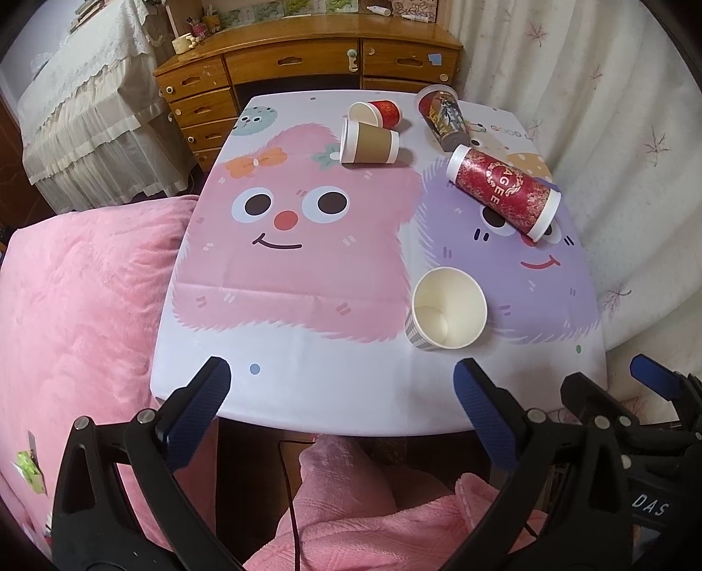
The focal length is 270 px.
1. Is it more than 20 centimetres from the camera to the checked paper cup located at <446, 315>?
Yep.
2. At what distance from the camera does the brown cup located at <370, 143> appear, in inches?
14.2 inches.
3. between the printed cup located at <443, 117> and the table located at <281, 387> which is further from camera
The printed cup.
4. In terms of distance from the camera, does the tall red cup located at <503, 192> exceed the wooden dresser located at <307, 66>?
Nope.
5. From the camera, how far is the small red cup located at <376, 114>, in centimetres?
38.4 centimetres.
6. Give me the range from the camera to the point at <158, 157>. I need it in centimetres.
97.6 centimetres.
